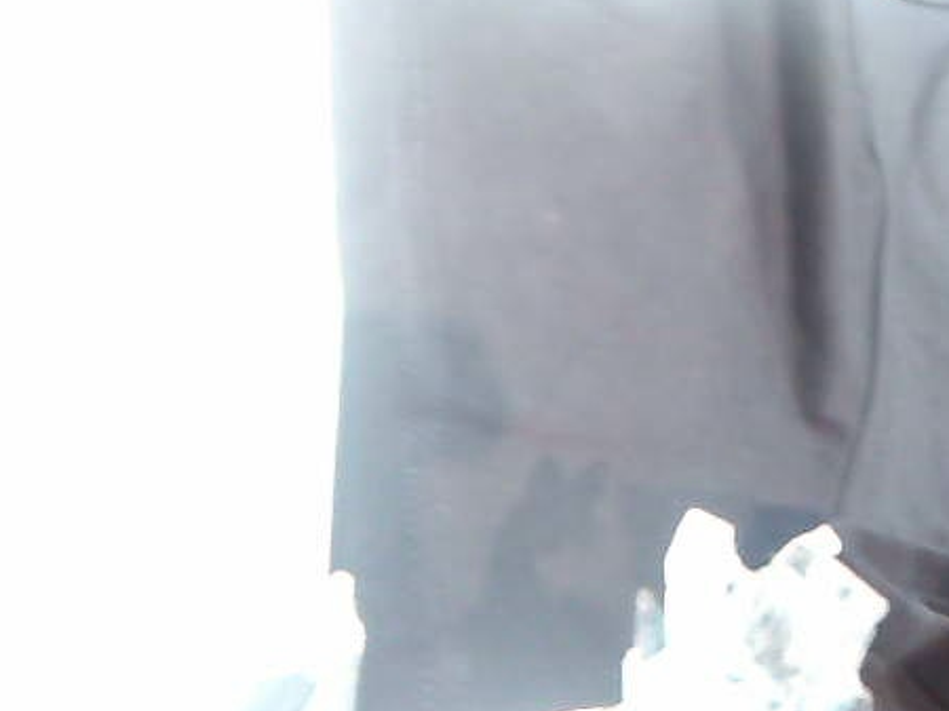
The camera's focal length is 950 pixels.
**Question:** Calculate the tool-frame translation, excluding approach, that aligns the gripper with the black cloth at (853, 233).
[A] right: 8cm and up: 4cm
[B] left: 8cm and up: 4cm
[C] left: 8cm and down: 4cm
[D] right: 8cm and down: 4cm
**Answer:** D

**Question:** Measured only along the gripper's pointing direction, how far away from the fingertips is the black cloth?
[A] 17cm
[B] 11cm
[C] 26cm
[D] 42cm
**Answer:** A

